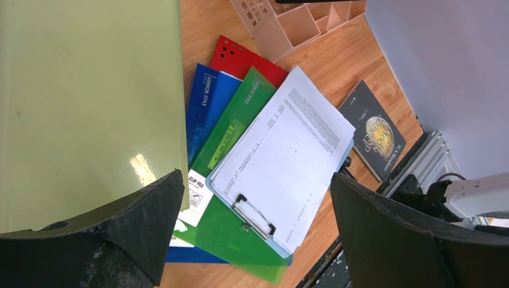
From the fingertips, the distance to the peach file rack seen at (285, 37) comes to 38.1 centimeters.
